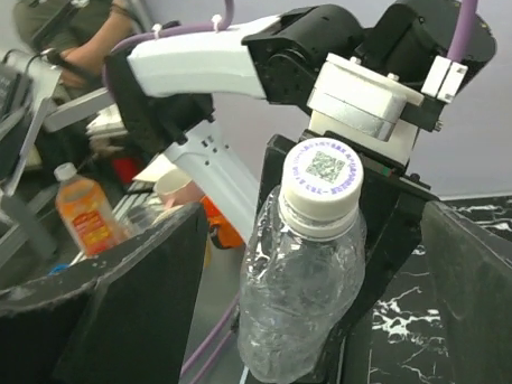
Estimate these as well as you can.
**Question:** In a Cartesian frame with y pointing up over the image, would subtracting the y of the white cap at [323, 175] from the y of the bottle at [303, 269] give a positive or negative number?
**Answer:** negative

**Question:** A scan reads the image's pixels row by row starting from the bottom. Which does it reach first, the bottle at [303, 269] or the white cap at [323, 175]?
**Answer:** the bottle

